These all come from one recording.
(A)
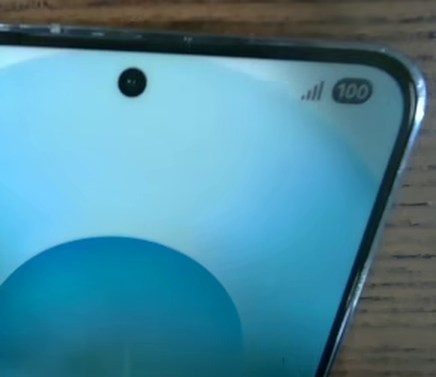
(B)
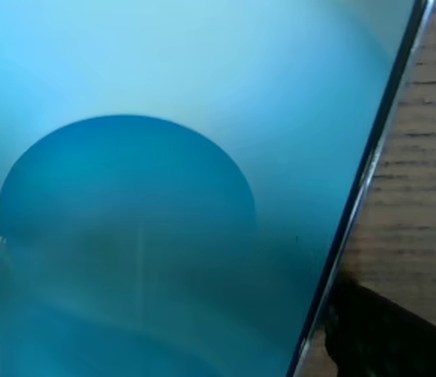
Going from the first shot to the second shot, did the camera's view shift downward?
yes

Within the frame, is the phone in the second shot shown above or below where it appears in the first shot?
above

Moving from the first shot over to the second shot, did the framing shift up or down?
down

